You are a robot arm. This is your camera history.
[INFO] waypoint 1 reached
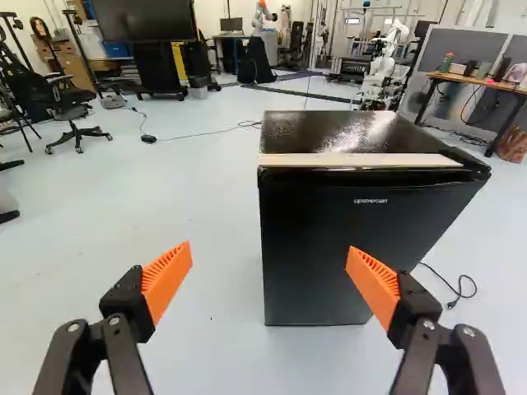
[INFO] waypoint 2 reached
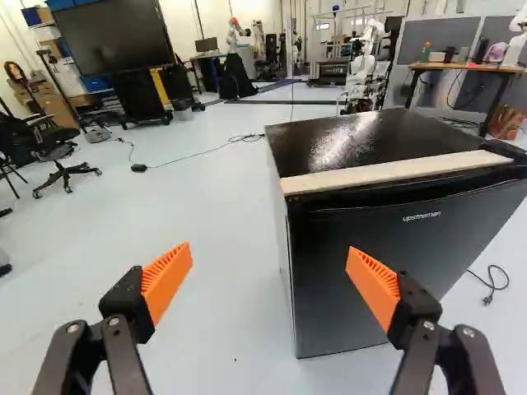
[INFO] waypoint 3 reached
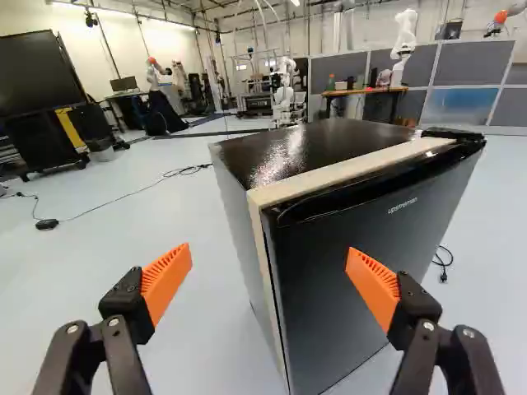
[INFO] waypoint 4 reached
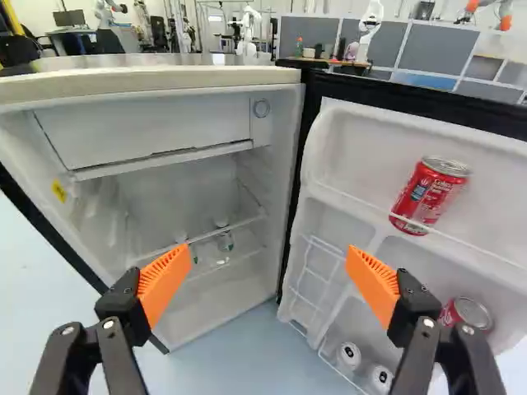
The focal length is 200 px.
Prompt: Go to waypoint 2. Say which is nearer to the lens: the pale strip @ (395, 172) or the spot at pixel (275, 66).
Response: pale strip @ (395, 172)

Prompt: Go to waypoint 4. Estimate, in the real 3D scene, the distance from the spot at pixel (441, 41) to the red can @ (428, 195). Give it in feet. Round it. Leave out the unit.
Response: 12

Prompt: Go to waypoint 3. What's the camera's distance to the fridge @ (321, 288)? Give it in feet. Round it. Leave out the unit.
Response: 1

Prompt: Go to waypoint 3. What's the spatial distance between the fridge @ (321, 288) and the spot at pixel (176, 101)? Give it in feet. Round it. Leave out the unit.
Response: 27

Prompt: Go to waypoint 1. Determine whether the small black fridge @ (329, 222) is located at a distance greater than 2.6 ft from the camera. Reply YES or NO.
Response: NO

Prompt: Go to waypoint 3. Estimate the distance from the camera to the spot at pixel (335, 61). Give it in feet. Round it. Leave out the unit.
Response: 9

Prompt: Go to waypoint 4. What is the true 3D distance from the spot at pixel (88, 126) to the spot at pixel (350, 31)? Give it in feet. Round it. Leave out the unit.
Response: 11

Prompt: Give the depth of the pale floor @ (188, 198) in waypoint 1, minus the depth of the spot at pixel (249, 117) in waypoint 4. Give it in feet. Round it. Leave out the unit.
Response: 4

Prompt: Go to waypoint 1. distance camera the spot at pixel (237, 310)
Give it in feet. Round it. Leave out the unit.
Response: 3

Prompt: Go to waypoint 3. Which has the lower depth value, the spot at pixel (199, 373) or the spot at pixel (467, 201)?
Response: spot at pixel (199, 373)

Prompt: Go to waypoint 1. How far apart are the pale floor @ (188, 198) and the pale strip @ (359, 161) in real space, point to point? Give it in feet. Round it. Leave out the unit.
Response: 5

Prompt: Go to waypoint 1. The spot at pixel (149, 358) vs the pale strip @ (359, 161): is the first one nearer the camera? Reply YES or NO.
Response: NO

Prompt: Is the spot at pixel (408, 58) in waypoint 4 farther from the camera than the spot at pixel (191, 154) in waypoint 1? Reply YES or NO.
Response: YES

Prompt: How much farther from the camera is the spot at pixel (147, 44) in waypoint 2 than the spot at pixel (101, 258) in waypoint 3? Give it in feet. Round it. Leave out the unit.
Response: 4

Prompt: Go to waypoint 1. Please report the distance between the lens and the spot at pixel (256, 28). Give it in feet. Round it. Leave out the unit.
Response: 14

